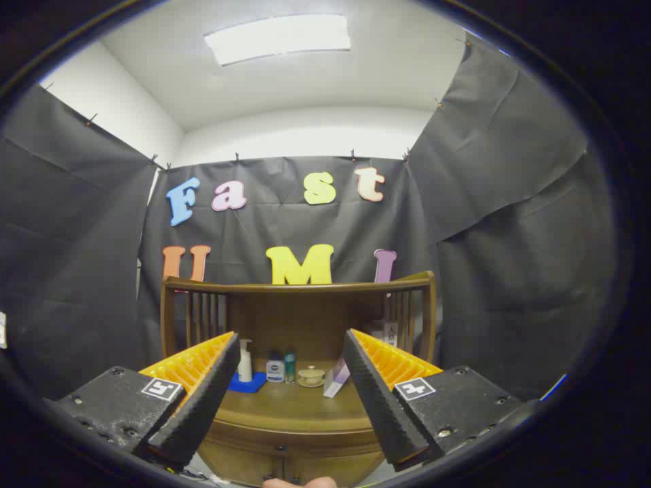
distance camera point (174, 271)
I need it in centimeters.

Maybe 101.1 centimeters.

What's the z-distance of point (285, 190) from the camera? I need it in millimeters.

1202 millimeters, roughly.

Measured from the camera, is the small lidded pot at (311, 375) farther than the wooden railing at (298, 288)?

yep

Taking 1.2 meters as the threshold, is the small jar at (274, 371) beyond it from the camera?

nope

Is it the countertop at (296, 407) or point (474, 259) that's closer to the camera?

The countertop at (296, 407), by the look of it.

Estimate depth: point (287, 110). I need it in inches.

76.2 inches.

